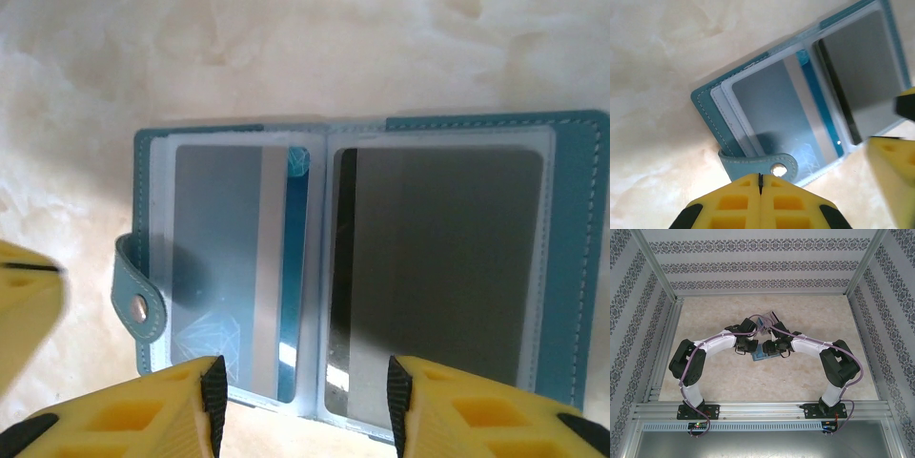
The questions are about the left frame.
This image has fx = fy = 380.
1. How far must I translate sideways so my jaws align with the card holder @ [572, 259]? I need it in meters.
Right by 0.072 meters.
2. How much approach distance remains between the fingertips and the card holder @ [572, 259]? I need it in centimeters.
1.9 centimeters.
